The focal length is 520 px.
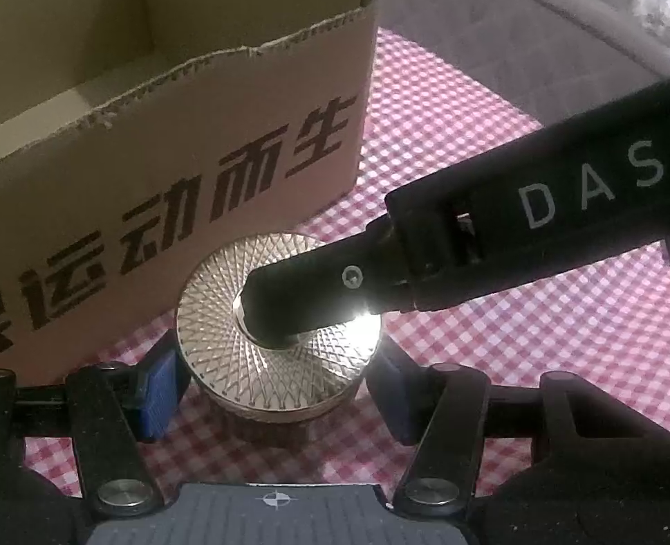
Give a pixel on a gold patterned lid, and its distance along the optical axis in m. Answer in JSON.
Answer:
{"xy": [261, 374], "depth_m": 0.124}

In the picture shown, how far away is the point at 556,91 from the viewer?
0.55 m

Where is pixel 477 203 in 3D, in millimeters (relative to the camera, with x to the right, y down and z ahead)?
(20, -9, 69)

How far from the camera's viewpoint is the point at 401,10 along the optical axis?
0.69 m

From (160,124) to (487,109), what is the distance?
24.3 centimetres

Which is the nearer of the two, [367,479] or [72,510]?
[72,510]

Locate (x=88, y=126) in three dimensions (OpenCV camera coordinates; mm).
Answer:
(-67, -39, 127)

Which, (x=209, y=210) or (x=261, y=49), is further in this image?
(x=209, y=210)

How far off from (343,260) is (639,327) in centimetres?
19.2

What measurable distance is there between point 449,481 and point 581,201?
4.2 cm

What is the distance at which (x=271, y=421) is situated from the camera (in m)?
0.12

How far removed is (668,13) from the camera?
38.0cm

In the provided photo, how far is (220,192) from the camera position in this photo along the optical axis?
0.621 feet

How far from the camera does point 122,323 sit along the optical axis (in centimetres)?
19.8

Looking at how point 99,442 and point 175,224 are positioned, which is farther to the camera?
point 175,224

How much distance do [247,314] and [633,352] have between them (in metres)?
0.19

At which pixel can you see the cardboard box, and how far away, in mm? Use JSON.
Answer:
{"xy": [112, 208], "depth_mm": 153}

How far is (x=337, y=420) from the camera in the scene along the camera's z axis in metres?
0.19

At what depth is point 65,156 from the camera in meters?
0.13
